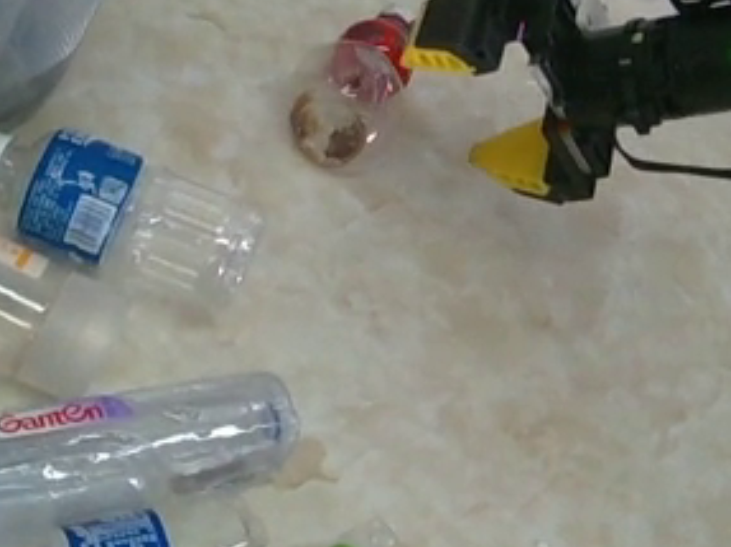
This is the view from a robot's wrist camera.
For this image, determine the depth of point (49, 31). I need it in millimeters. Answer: Around 487 mm.
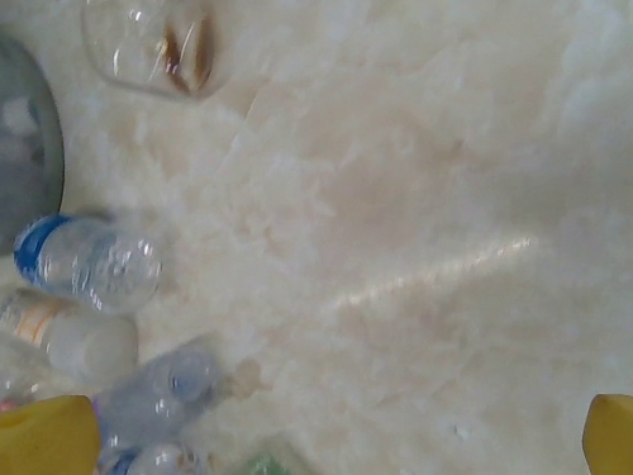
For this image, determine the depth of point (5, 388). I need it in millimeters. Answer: Around 516 mm.
